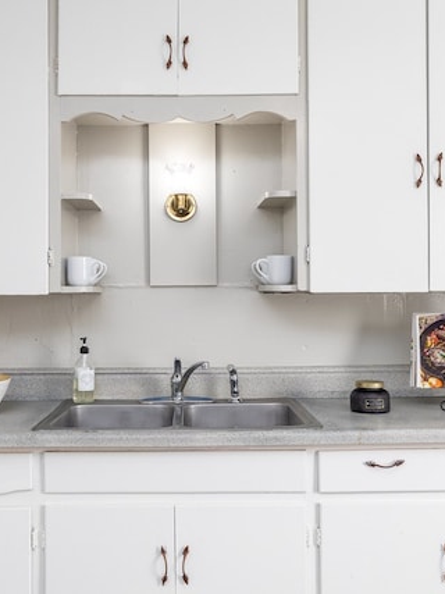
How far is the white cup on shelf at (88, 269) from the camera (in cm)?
198.1
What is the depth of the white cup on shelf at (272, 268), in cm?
198.5
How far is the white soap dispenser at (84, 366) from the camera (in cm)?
205.7
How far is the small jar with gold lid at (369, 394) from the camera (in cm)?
189.6
